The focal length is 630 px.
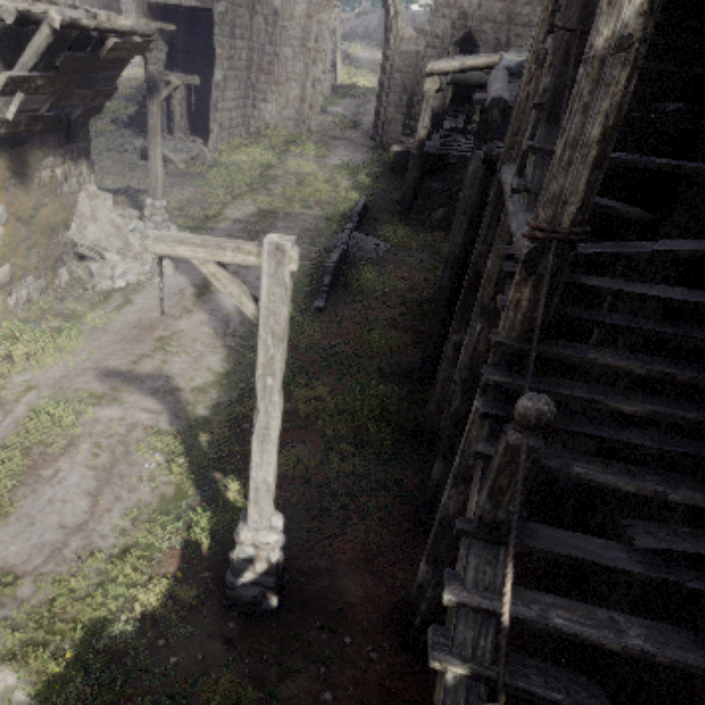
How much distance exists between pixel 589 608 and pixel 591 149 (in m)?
3.57

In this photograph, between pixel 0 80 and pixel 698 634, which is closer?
pixel 698 634

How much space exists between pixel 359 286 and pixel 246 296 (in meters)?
12.6

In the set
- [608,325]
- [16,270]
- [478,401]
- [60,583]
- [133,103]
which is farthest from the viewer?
[133,103]

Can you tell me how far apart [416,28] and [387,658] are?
73.1 meters

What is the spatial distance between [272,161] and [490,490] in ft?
91.2

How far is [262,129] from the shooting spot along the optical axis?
35.3m

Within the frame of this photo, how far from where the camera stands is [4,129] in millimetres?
13454

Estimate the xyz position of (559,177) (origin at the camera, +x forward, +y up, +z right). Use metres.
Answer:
(5.44, 1.33, 1.61)

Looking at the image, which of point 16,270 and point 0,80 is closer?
point 0,80

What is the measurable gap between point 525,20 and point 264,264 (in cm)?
3117

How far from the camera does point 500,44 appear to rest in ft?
109

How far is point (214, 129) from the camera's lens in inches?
1201

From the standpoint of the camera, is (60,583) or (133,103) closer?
(60,583)

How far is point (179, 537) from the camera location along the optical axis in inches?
352

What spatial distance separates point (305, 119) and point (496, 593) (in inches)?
1319

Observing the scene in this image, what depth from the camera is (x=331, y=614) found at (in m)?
8.12

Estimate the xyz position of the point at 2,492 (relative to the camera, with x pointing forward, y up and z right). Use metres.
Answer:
(9.19, -2.17, -5.42)

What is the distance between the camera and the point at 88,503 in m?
9.24

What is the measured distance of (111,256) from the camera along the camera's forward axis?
17905 mm

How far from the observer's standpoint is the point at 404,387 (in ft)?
46.4

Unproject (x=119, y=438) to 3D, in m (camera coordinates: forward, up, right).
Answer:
(10.92, -1.57, -4.18)

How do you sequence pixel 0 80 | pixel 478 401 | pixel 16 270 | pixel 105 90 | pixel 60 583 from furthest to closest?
pixel 105 90 → pixel 16 270 → pixel 0 80 → pixel 60 583 → pixel 478 401
